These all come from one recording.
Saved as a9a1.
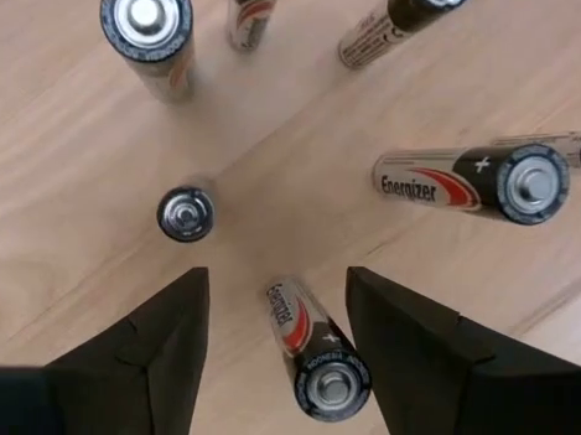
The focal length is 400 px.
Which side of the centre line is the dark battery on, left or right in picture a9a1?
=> Right
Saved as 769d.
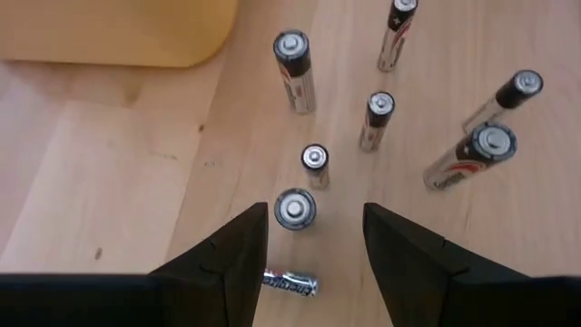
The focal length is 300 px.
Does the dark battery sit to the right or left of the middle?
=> Right
